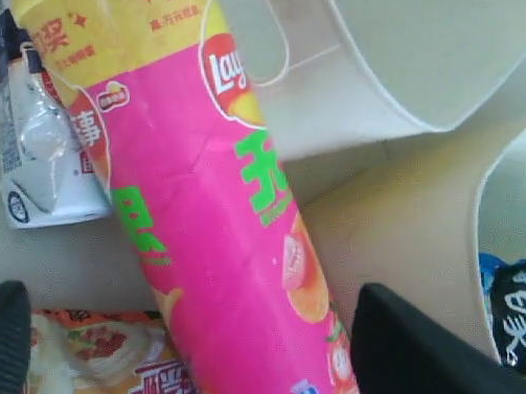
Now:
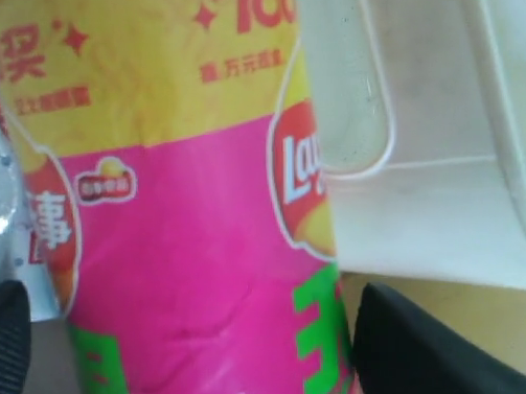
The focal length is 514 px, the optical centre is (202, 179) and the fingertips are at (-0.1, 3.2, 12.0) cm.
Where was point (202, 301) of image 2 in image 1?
[179, 153]
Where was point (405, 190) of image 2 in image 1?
[303, 82]
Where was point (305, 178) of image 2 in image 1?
[229, 78]
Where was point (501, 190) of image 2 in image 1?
[351, 66]
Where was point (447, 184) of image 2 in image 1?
[322, 70]
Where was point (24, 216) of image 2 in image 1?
[73, 144]
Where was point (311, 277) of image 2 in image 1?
[245, 137]
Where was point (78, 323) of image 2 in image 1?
[116, 185]
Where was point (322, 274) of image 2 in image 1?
[253, 136]
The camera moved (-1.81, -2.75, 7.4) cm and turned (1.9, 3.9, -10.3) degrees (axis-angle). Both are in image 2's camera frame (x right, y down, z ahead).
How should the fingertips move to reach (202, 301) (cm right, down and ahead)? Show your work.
Match in image 1: (179, 153)
Lens distortion: small
Without the rotation = (179, 153) rotated by (-1.9, -3.9, 10.3) degrees = (148, 163)
Shift in y = 163 - 301 = -138 px
Pixels from centre = 163 - 179 = -16 px
Depth = (focal length * move down - pixels from centre * move ahead) / shift = (514 * (-2.75) - (-16) * 7.4) / (-138) = (-1413.5 - (-118.4)) / (-138) = -1295.1 / (-138) = 9.4 cm
Right of the camera = (x - centre x) * depth / focal length = (202 - 202) * 9.4 / 514 = 0.0 cm
Down from the camera = (y - centre y) * depth / focal length = (301 - 179) * 9.4 / 514 = 2.2 cm
From the fingertips = (right, down, depth) - fingertips = (0.0, 2.2, 9.4) - (-0.1, 3.2, 12.0) = (0.1, -1.0, -2.6) cm
Between the fingers? no
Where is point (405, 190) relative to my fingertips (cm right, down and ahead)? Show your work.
Match in image 1: (303, 82)
Lens distortion: small
Without the rotation = (303, 82) rotated by (-1.9, -3.9, 10.3) degrees = (281, 117)
Shift in x = 281 - 405 = -124 px
Pixels from centre = 281 - 202 = 79 px
Depth = (focal length * move right - pixels from centre * move ahead) / shift = (514 * (-1.81) - 79 * 7.4) / (-124) = (-930.34 - 584.6) / (-124) = -1514.94 / (-124) = 12.2 cm
Right of the camera = (x - centre x) * depth / focal length = (405 - 202) * 12.2 / 514 = 4.8 cm
Down from the camera = (y - centre y) * depth / focal length = (190 - 179) * 12.2 / 514 = 0.3 cm
From the fingertips = (right, down, depth) - fingertips = (4.8, 0.3, 12.2) - (-0.1, 3.2, 12.0) = (4.9, -2.9, 0.2) cm
Between the fingers? no
